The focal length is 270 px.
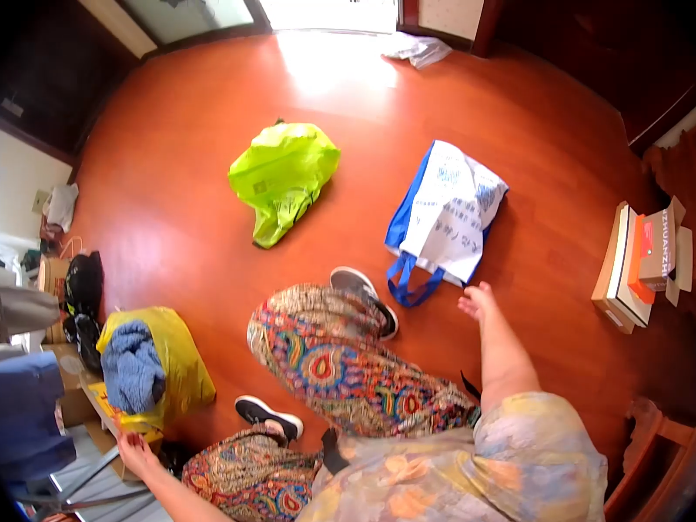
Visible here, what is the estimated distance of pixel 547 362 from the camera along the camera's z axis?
2.107 feet

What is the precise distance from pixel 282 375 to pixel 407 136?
796 millimetres

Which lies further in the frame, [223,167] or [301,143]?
[223,167]

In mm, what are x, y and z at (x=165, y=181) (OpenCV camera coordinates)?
(-731, -326, 856)

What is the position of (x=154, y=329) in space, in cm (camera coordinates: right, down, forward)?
(-51.7, 17.5, 55.7)

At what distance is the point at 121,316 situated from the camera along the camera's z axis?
1.621 feet

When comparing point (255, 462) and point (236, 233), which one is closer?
point (255, 462)

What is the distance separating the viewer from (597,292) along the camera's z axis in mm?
580

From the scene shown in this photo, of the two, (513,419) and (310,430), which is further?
(310,430)

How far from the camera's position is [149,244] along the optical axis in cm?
86.3

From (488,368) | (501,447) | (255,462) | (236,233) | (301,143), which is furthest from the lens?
(236,233)

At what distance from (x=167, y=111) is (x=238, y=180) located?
27.04 inches

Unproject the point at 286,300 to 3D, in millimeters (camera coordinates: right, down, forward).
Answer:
(-84, 54, 357)

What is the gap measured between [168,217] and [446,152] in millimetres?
991

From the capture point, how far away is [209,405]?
747mm

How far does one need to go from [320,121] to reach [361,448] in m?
0.970

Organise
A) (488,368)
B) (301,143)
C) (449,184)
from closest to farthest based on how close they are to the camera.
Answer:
(488,368) < (449,184) < (301,143)

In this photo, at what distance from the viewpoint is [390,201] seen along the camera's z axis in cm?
78.0

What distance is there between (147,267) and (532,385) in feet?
4.037

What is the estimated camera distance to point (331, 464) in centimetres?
30.5

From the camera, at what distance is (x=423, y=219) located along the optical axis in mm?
679

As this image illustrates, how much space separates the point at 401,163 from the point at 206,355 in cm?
90.4

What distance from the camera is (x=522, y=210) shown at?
2.351ft
